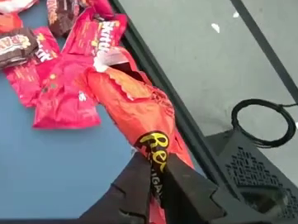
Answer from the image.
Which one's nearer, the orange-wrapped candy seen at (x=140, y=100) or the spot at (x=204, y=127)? The orange-wrapped candy seen at (x=140, y=100).
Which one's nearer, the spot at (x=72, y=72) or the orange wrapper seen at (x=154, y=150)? The orange wrapper seen at (x=154, y=150).
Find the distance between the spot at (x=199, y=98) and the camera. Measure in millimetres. Roughly 1365 millimetres.
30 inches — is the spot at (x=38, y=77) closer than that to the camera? Yep.
